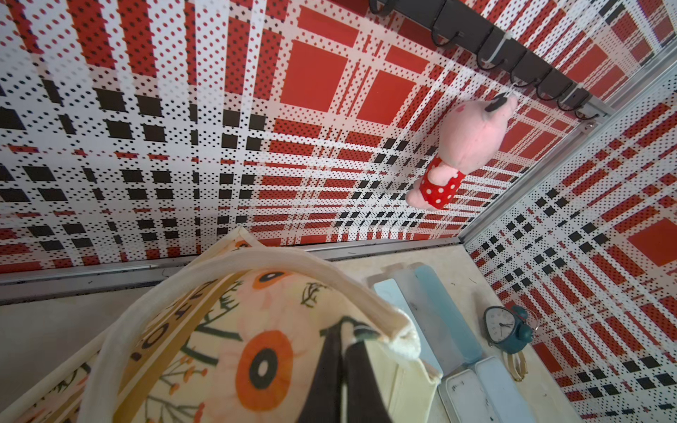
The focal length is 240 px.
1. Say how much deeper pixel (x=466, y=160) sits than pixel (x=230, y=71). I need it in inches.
3.8 inches
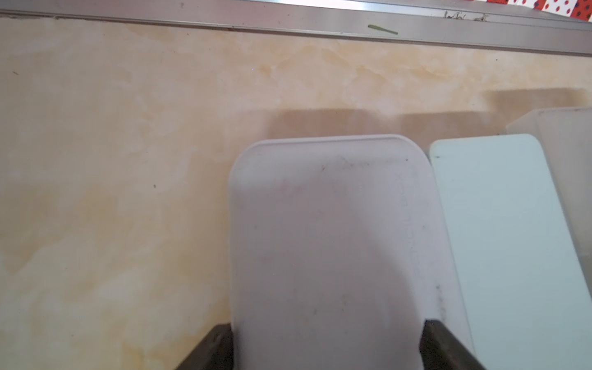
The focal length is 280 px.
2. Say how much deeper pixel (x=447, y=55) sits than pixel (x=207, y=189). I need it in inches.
1.5 inches
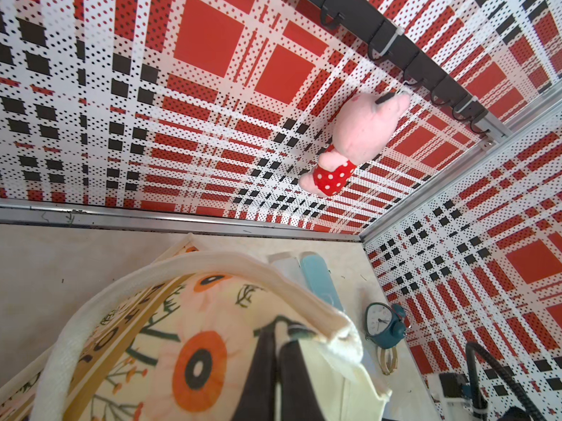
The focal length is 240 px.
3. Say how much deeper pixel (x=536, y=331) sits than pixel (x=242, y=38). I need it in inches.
9.4 inches
